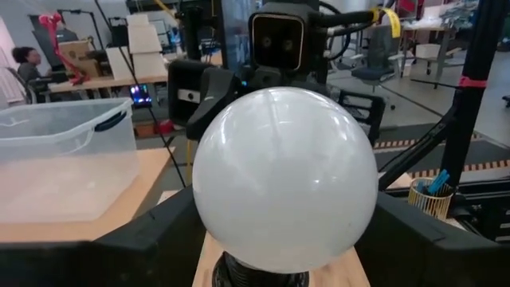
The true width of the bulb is 56mm.
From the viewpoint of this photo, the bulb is 70mm away.
